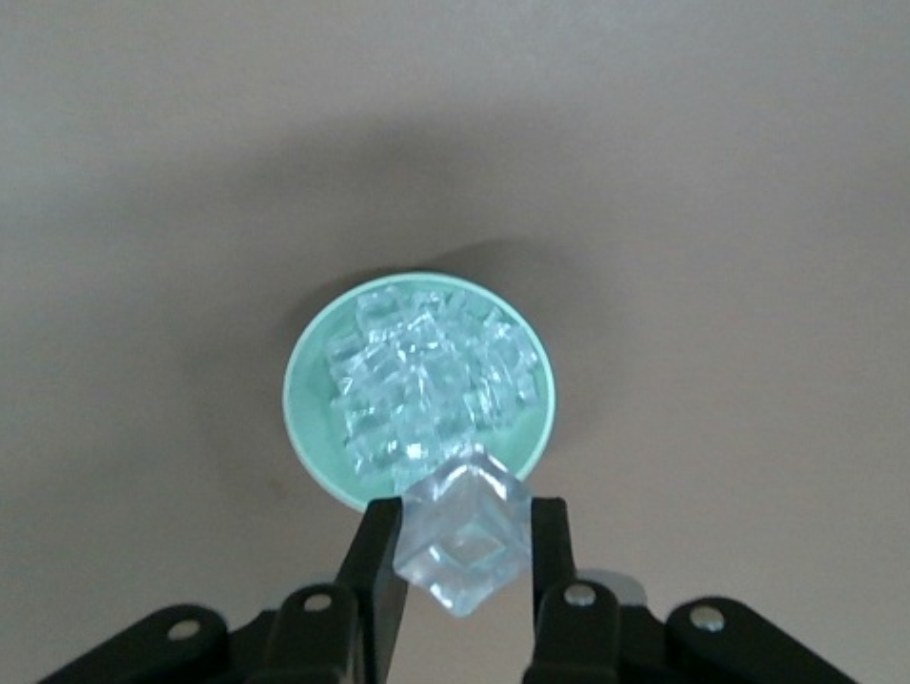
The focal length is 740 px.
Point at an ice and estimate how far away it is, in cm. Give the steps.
Location: (465, 532)
Opposite edges: (405, 578), (523, 484)
Apparent size = sqrt((523 - 405)^2 + (578 - 484)^2) = 151 px
Real size ≈ 3.2 cm
Distance = focal length * real size / apparent size = 740 * 3.2 / 151 = 15.7 cm
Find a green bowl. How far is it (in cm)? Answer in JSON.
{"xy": [309, 391], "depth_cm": 37.1}
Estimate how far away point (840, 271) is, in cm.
41.7
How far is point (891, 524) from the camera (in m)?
0.46
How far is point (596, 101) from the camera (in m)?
0.38
